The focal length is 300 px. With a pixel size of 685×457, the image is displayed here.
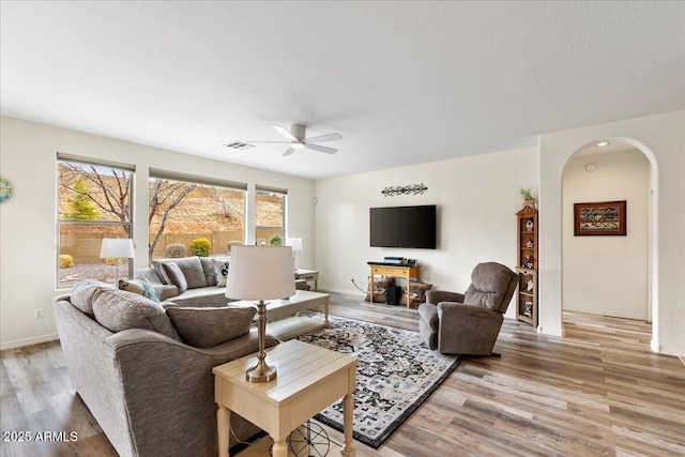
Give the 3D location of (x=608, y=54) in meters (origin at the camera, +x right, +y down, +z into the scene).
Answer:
(1.94, -1.27, 2.20)

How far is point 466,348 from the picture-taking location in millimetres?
3068

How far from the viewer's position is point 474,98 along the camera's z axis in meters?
2.92

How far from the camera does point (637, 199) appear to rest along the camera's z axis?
4.53 metres

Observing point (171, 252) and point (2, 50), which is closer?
point (2, 50)

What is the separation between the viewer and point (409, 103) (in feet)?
9.95

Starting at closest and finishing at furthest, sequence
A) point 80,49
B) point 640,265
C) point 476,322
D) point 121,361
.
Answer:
point 121,361, point 80,49, point 476,322, point 640,265

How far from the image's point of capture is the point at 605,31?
6.44 feet

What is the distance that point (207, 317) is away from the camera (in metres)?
1.72

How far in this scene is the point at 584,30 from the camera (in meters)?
1.95

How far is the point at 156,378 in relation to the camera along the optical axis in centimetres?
139

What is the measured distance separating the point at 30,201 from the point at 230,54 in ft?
10.8

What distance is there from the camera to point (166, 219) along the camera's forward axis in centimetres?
486

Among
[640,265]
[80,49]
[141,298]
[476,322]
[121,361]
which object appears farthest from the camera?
[640,265]

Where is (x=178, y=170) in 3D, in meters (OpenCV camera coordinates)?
(-2.66, -0.94, 4.88)

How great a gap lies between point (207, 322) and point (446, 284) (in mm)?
4450

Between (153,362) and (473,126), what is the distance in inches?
151

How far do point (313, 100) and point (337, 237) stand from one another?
4149mm

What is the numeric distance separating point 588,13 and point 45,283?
573 cm

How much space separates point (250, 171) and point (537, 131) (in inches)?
187

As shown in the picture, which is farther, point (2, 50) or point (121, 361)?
point (2, 50)

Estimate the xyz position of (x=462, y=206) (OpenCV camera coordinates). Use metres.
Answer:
(2.05, -0.38, 5.14)

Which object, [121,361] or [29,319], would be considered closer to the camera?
[121,361]
